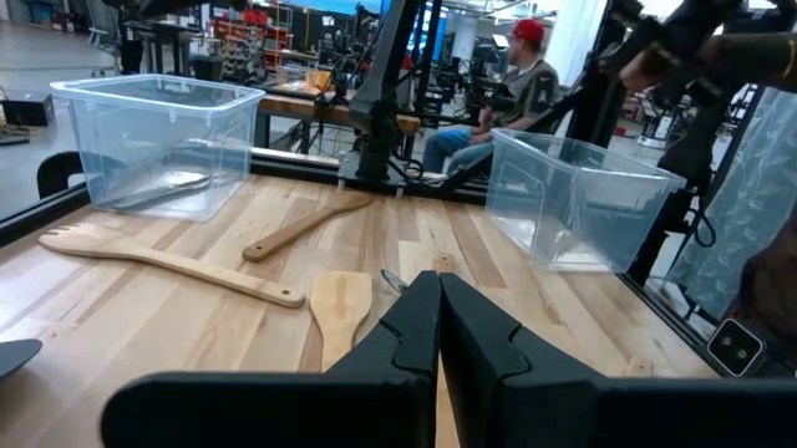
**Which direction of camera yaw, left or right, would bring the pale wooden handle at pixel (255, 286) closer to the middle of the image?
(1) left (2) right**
(1) left

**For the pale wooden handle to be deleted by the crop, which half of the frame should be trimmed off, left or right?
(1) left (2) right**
(1) left

